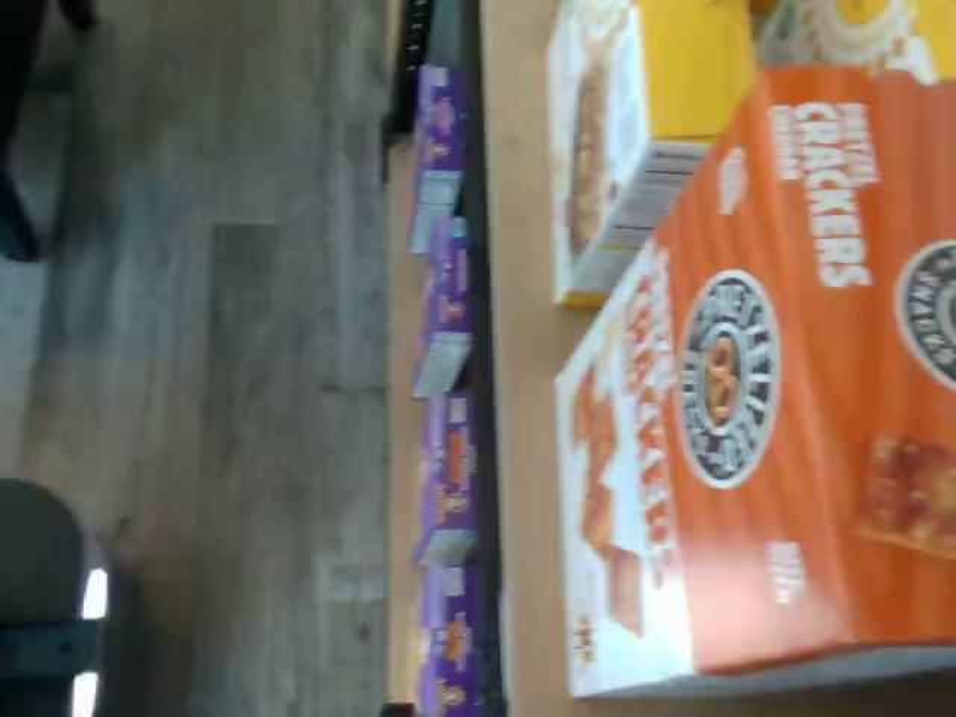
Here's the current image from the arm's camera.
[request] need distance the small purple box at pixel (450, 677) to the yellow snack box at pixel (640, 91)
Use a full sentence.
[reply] The direct distance between the small purple box at pixel (450, 677) and the yellow snack box at pixel (640, 91) works out to 60.1 centimeters.
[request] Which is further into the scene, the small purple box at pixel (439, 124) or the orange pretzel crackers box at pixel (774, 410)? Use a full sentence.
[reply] Between the small purple box at pixel (439, 124) and the orange pretzel crackers box at pixel (774, 410), the object deeper in the scene is the small purple box.
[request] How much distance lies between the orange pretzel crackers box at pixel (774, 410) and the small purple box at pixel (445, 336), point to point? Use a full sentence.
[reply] A straight line from the orange pretzel crackers box at pixel (774, 410) to the small purple box at pixel (445, 336) would be 74.1 centimeters long.
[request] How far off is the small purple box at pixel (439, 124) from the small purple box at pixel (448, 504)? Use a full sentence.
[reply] The straight-line distance between the small purple box at pixel (448, 504) and the small purple box at pixel (439, 124) is 42.5 centimeters.
